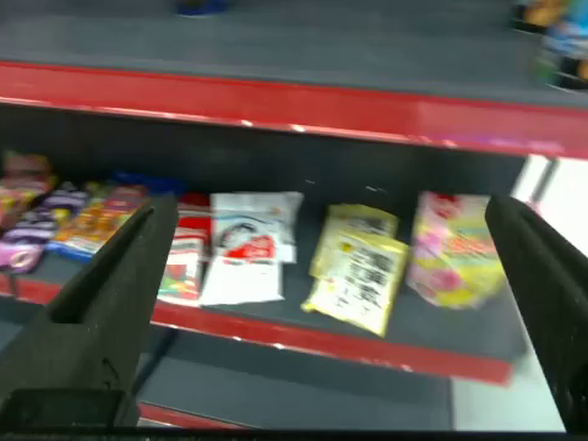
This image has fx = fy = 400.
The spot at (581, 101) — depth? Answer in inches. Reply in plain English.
The spot at (581, 101) lies at roughly 12.8 inches from the camera.
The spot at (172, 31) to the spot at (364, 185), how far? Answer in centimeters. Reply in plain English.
Going straight from the spot at (172, 31) to the spot at (364, 185) covers 46.2 centimeters.
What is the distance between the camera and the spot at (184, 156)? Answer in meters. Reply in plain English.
The camera sees the spot at (184, 156) at a depth of 0.846 meters.
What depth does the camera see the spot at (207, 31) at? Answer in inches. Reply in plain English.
Along the camera's viewing axis, the spot at (207, 31) is 18.5 inches out.
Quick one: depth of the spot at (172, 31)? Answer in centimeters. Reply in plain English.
Along the camera's viewing axis, the spot at (172, 31) is 47.3 centimeters out.
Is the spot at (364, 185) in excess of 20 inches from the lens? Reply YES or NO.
YES
